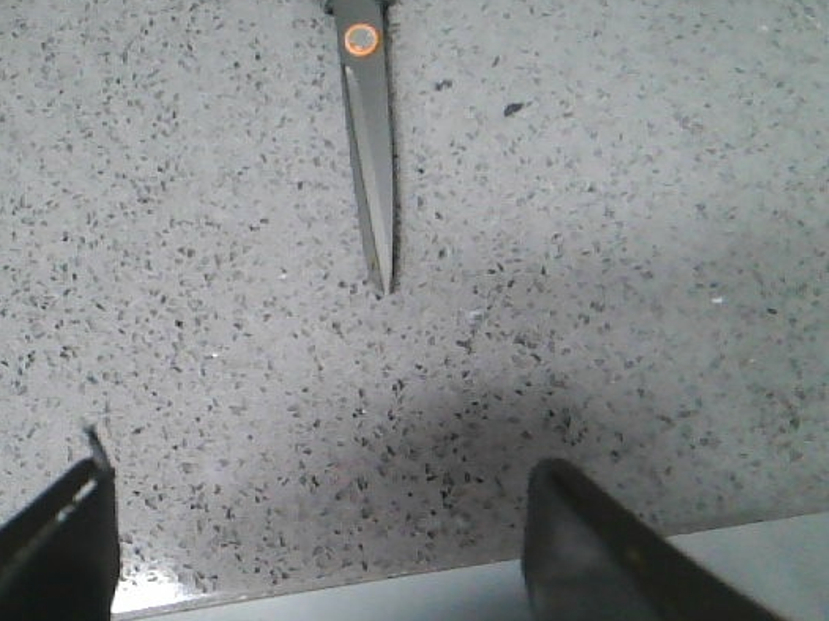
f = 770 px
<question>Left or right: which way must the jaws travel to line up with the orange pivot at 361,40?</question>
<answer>right</answer>
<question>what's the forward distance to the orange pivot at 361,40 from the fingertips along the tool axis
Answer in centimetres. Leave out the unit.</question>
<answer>16.1</answer>
